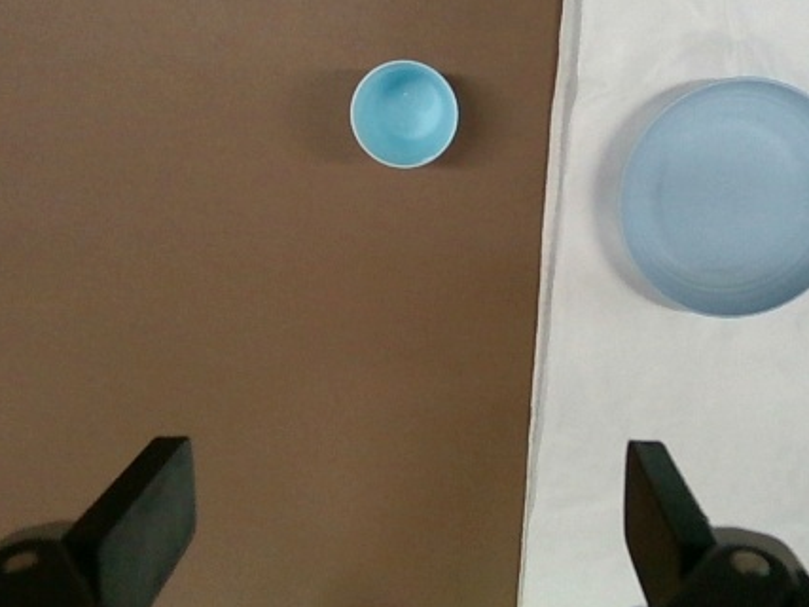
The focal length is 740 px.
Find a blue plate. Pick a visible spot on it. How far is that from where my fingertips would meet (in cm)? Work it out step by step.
Where the fingertips would meet: pixel (408, 483), depth ≈ 16.4 cm
Blue plate: pixel (741, 194), depth ≈ 60.9 cm
Ahead = object depth − fingertip depth = 60.9 − 16.4 = 44.5 cm
Right of the fingertips ≈ 24.9 cm
Down from the fingertips ≈ -7.1 cm
Straight-line distance = √(ahead² + right² + down²) = √(44.5² + 24.9² + (-7.1)²) = 51.5 cm
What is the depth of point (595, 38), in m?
0.593
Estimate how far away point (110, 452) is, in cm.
64.9
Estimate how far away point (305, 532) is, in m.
0.664
